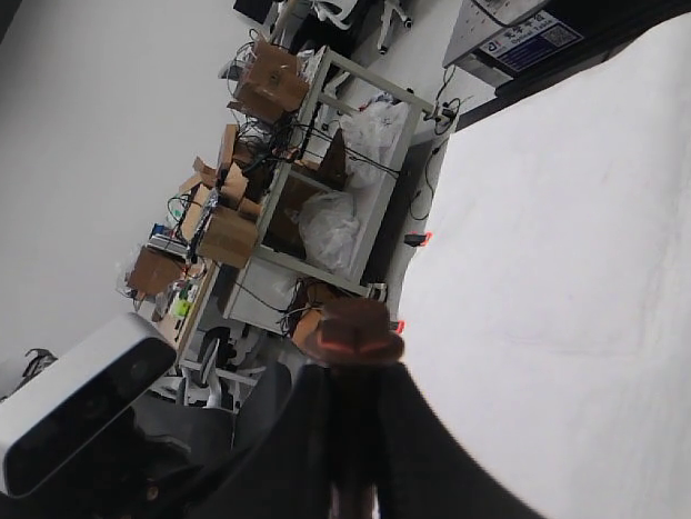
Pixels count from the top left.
**Question:** Camera distance of the copper bolt at (350, 335), in meters? Return JSON.
**Answer:** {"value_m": 0.10}

**Question:** How much further away from here is the point at (357, 38) than the point at (447, 99), in meters? Return JSON.
**Answer:** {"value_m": 1.90}

**Question:** In this picture, how far from the camera is the point at (139, 128), in meters? Return JSON.
**Answer:** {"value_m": 4.25}

**Question:** Please tell me the depth of the point at (407, 73) as seen from the camera. Answer in meters. Return JSON.
**Answer:** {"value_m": 3.51}

